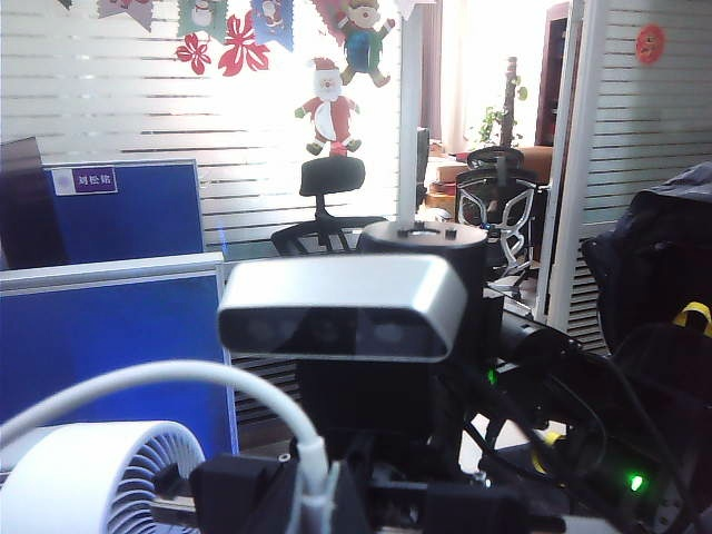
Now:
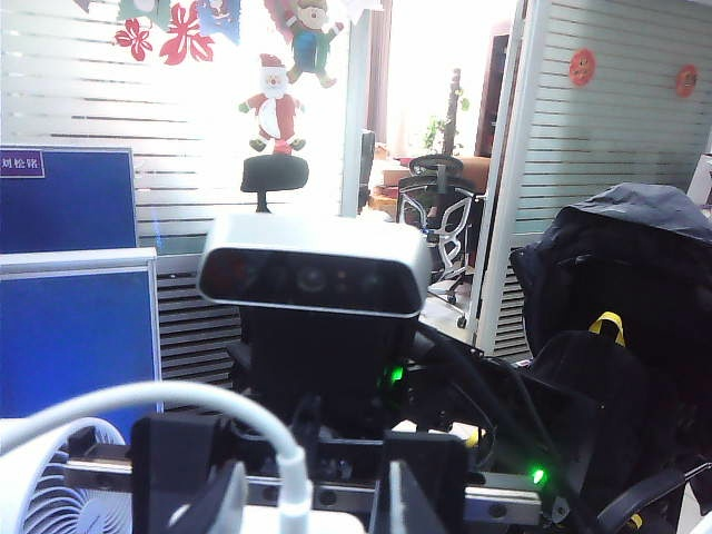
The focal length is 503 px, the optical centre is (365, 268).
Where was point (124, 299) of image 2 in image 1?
[193, 303]
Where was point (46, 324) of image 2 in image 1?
[122, 328]
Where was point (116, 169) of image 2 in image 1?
[182, 180]
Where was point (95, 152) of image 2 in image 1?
[162, 165]
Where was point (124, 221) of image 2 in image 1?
[191, 229]
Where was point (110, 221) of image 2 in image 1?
[179, 229]
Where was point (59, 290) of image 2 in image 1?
[133, 296]
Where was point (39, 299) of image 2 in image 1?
[115, 305]
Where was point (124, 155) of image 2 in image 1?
[188, 166]
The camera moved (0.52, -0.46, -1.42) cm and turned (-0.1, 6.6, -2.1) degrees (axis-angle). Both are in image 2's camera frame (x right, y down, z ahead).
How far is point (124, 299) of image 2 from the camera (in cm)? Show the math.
Same point in image 1: (193, 303)
Lens distortion: small
Corrected for the turn = (193, 303) rotated by (0.1, -6.6, 2.1) degrees = (124, 296)
Parallax in y = 296 − 299 = -3 px, too small to triangulate
Estimated depth ≈ 63.8 cm
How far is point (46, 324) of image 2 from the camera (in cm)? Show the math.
Same point in image 1: (122, 328)
Lens distortion: small
Corrected for the turn = (122, 328) rotated by (0.1, -6.6, 2.1) degrees = (44, 320)
Parallax in y = 320 − 324 = -4 px, too small to triangulate
Estimated depth ≈ 60.8 cm
